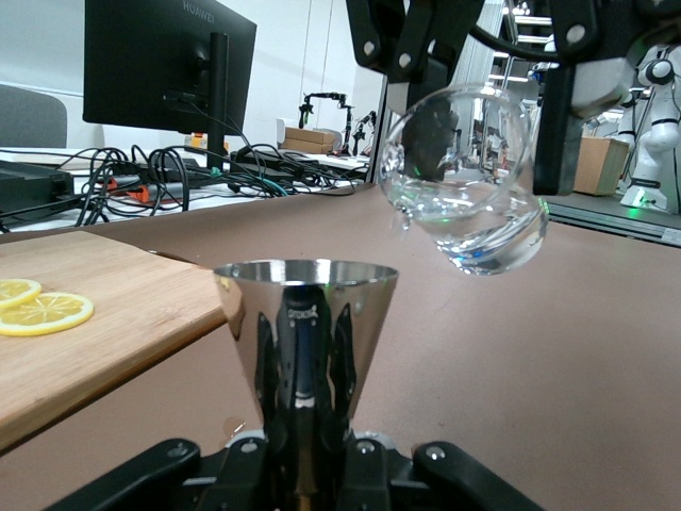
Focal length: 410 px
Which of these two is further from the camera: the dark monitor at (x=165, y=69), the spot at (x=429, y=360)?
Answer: the dark monitor at (x=165, y=69)
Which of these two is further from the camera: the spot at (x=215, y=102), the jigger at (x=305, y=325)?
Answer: the spot at (x=215, y=102)
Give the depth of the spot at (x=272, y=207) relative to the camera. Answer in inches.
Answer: 32.1 inches
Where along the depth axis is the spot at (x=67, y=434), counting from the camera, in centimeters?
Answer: 20.8 centimeters
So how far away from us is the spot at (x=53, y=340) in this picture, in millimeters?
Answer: 255 millimeters
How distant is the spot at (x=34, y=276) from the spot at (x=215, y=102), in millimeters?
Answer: 772 millimeters
